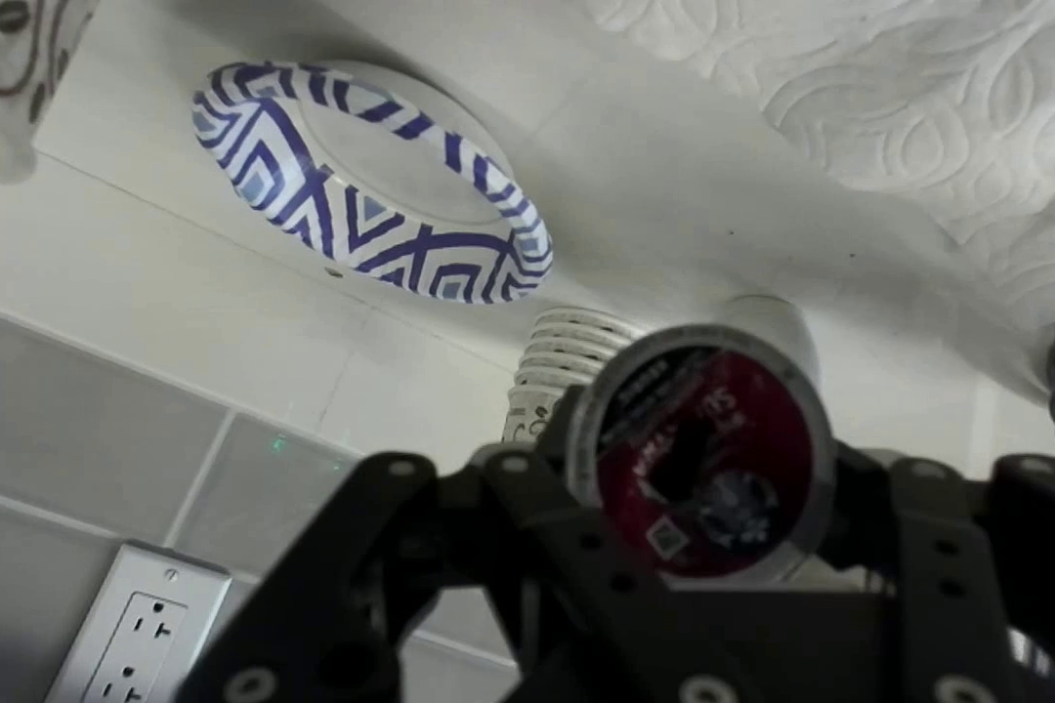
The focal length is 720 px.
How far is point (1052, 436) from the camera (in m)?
0.361
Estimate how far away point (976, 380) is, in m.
0.334
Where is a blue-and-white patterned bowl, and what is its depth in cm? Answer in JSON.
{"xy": [454, 262], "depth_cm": 34.9}
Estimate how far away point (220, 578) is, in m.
0.467
